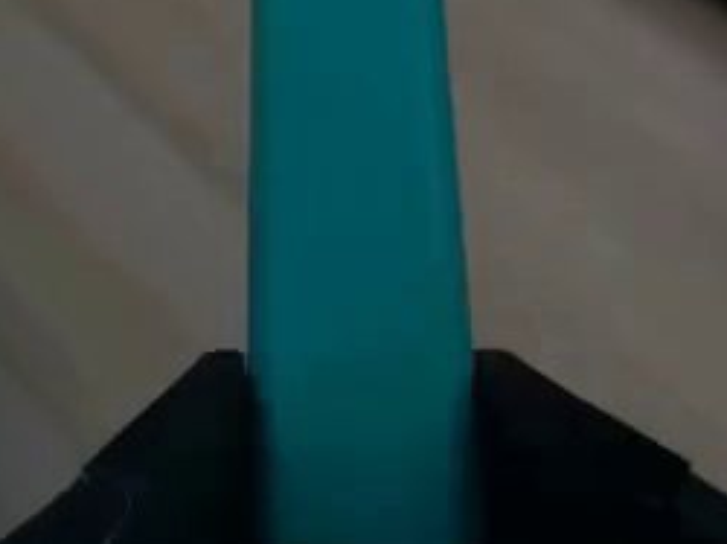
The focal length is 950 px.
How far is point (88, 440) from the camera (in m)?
0.17
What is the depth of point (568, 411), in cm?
8.7
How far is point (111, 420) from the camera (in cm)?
17.4
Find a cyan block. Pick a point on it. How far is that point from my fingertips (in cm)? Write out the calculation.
Where the fingertips would meet: at (360, 387), depth ≈ 10.9 cm
Cyan block: at (356, 205), depth ≈ 10.7 cm
Forward = object depth - fingertip depth = 10.7 - 10.9 = -0.2 cm
Right of the fingertips ≈ -0.1 cm
Down from the fingertips ≈ -2.1 cm
Total distance = √(forward² + right² + down²) = √((-0.2)² + (-0.1)² + (-2.1)²) = 2.1 cm
